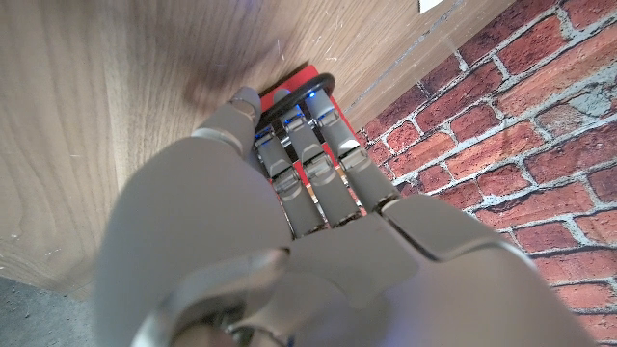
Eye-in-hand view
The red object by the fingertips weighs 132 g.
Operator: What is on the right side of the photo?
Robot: It is a surface with a red brick pattern.
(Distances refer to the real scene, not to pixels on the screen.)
Operator: How far would I have to move to get from pixel (125, 17) to pixel (460, 173) in a straight line?
Robot: 67.3 cm
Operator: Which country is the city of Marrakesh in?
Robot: Morocco
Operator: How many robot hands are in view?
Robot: There is one robot hand.
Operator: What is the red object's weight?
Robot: 132 g
Operator: How far off is pixel (551, 212) from the glossy black metal-looking handle at pixel (308, 89)?
Robot: 63.7 cm
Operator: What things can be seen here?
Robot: A grey robot hand, a red object with a dark rounded part, a wooden surface and a brick-patterned surface are in view.
